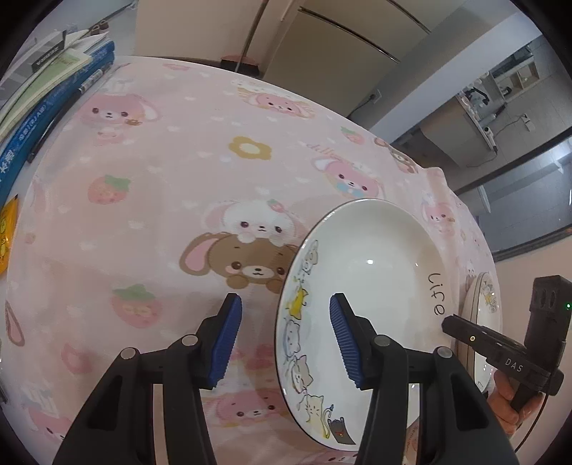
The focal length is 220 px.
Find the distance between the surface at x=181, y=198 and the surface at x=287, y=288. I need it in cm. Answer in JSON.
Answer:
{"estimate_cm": 8.9}
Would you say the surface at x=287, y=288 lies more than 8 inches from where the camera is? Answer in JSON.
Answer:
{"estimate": false}
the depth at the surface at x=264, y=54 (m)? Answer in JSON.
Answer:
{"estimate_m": 0.858}
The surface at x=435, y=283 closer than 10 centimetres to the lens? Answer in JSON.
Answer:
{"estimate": false}
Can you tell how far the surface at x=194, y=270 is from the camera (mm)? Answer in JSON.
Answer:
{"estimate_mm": 123}
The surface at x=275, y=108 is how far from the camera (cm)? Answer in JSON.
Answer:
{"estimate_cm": 19.0}
